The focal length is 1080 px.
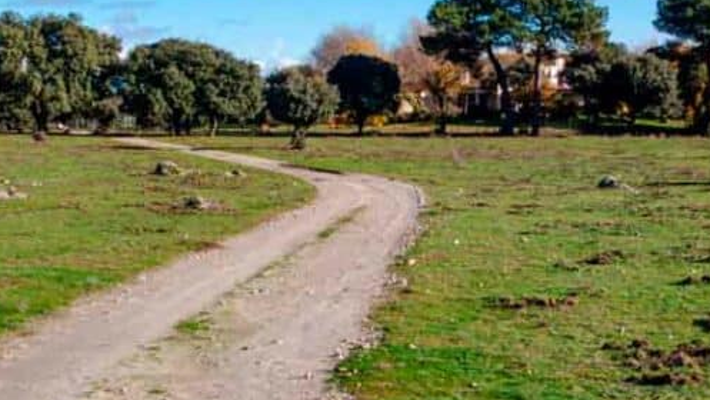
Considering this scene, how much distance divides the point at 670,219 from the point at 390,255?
12.8 m

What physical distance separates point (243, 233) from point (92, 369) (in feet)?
58.1

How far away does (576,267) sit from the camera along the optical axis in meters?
27.1

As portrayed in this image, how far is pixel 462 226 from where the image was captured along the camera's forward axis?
36.5 m

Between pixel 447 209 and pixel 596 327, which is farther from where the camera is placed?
pixel 447 209

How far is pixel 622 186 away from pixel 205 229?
24.5 metres

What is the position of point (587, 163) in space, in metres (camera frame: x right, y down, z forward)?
(15.09, -2.36, 71.14)

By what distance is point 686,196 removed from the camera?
47.8m

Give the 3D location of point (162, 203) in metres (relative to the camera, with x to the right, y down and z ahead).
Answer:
(-7.59, 0.14, 42.30)

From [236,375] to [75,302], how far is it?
666cm

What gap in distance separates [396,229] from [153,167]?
2769 cm

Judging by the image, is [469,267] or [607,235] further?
[607,235]

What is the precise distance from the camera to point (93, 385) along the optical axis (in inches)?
637

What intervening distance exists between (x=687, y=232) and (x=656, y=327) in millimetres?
15391

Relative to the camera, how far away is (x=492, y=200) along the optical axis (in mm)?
46557

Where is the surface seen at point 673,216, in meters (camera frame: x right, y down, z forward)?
(11.37, 0.59, 39.29)

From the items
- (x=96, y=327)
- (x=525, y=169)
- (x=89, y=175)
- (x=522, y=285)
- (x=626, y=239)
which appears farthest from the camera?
(x=525, y=169)

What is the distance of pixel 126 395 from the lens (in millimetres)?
15678

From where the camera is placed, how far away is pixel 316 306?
22.8 meters

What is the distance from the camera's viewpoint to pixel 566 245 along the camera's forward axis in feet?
103

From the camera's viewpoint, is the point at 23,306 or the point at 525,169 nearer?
the point at 23,306

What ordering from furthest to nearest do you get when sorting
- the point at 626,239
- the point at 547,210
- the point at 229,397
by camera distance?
the point at 547,210 > the point at 626,239 > the point at 229,397

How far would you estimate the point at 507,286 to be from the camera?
24.7m
